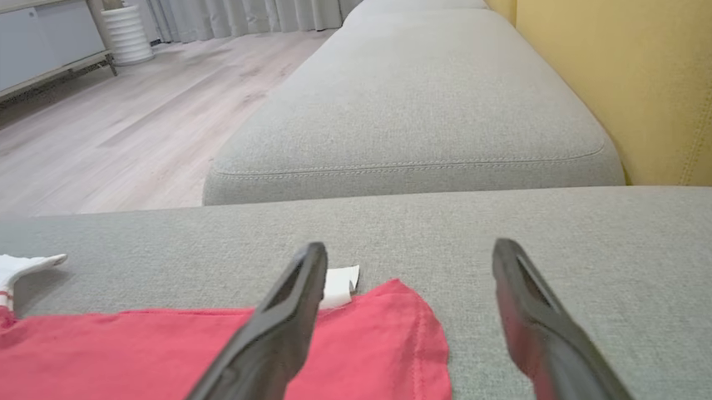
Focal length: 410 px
the point at (23,98) farther than the point at (38,153) by:
0.85 m
less depth (the point at (641,90) vs the point at (98,176)):
the point at (641,90)
Euclidean the point at (641,90)–the point at (23,98):
3.14 m
